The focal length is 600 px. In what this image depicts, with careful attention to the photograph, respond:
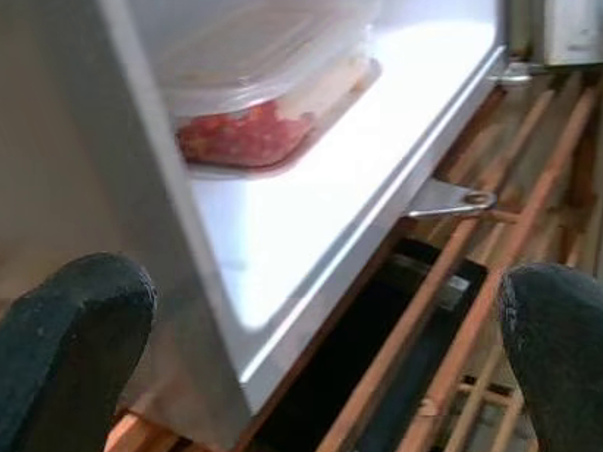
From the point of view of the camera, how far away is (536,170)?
0.427 meters

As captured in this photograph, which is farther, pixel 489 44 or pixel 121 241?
pixel 489 44

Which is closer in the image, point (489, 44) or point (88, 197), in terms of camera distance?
point (88, 197)

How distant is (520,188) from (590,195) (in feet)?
1.007

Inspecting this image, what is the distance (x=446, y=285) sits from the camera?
33.5 cm

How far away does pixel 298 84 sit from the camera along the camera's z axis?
14.57 inches

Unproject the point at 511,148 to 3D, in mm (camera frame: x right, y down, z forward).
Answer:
(147, -54, 426)

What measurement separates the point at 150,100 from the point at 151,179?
0.079ft

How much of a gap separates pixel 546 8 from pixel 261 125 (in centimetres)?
26.0

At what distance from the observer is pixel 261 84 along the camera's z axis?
0.354 metres

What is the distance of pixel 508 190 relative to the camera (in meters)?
0.409

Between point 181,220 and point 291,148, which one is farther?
point 291,148

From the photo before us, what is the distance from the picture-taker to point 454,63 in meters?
0.469

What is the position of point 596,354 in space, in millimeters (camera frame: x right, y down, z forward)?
(37, 16, 76)

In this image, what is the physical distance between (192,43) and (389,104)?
15.1cm

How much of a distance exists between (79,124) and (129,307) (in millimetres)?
90

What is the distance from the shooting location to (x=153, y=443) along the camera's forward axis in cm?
27.0

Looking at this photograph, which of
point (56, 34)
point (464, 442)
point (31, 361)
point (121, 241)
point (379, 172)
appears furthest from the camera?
point (464, 442)

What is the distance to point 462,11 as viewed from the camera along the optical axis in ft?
1.586

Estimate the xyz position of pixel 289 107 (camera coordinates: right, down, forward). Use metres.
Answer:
(-0.008, -0.072, 0.363)

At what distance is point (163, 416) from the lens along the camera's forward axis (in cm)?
26.1

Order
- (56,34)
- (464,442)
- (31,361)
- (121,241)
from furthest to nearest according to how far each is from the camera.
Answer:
(464,442) → (121,241) → (56,34) → (31,361)

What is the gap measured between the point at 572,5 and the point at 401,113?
0.160m
